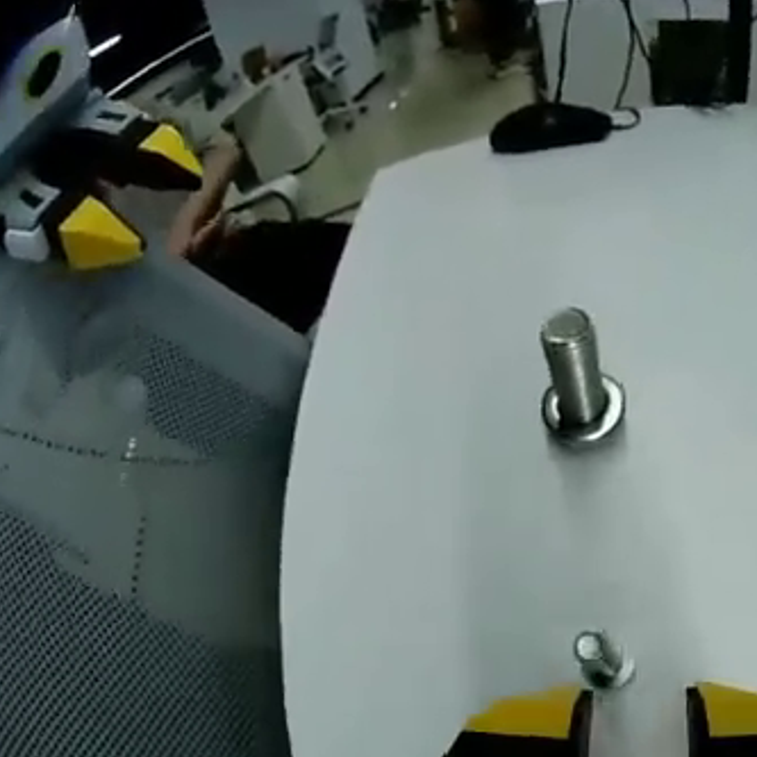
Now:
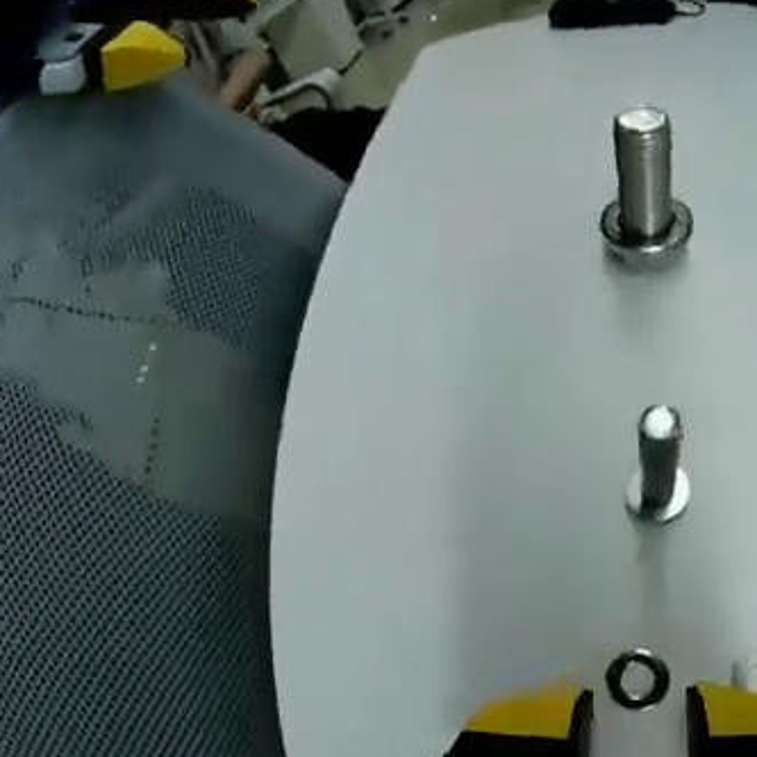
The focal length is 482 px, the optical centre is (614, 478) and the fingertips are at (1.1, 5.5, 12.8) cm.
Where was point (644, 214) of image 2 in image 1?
[579, 406]
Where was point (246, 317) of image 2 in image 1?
[231, 476]
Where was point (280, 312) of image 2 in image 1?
[262, 468]
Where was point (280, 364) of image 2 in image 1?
[267, 518]
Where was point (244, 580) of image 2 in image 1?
[244, 697]
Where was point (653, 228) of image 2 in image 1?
[589, 416]
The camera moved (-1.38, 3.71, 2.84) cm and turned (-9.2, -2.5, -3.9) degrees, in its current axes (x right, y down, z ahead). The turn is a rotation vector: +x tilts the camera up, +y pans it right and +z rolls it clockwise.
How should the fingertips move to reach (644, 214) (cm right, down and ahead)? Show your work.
Same point in image 1: (579, 406)
Lens distortion: too large to triangulate
Estimated depth ≈ 16.0 cm
Right of the camera ≈ 1.1 cm
Down from the camera ≈ -9.8 cm
Offset = (right, down, depth) - fingertips = (1.1, -9.8, 16.0) - (1.1, 5.5, 12.8) = (0.0, -15.3, 3.2) cm
Would closing now pinch that exact spot? no
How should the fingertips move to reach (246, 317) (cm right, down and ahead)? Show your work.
Same point in image 1: (231, 476)
Lens distortion: too large to triangulate
Estimated depth ≈ 19.3 cm
Right of the camera ≈ -19.9 cm
Down from the camera ≈ -8.8 cm
Offset = (right, down, depth) - fingertips = (-19.9, -8.8, 19.3) - (1.1, 5.5, 12.8) = (-21.0, -14.3, 6.5) cm
Would closing now pinch that exact spot? no
